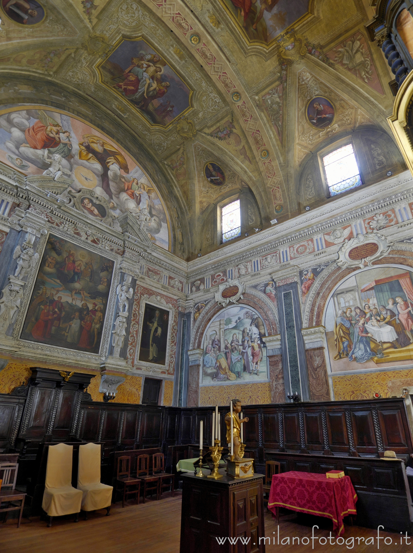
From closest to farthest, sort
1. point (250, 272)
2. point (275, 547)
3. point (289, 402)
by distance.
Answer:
point (275, 547), point (289, 402), point (250, 272)

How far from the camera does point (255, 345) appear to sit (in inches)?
453

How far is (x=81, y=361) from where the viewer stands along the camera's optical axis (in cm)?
1027

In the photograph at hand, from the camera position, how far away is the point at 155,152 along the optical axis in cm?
1541

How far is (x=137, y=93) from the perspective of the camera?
13.2m

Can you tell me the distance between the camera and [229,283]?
43.4 feet

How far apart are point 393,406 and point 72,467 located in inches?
305

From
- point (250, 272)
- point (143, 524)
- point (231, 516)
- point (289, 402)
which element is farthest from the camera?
point (250, 272)

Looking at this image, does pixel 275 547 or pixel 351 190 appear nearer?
pixel 275 547

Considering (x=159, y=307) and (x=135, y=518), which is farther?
(x=159, y=307)

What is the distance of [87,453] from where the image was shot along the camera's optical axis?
25.8ft

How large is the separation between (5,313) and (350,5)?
13.3 meters

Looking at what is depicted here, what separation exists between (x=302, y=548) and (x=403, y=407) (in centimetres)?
433

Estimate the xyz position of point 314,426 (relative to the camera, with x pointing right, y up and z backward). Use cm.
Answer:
(296, -411, -905)

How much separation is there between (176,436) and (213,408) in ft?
6.22

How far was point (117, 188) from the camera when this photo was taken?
13.6m

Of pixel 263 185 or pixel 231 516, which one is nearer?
pixel 231 516

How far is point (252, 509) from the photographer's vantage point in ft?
14.4

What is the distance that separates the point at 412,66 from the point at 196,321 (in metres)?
10.8

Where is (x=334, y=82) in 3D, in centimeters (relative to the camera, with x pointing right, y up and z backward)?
(432, 652, -1110)

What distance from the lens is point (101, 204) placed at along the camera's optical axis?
1263 cm

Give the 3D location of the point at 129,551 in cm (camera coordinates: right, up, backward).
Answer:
(-117, -414, -498)

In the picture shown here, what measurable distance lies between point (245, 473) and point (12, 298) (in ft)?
25.2
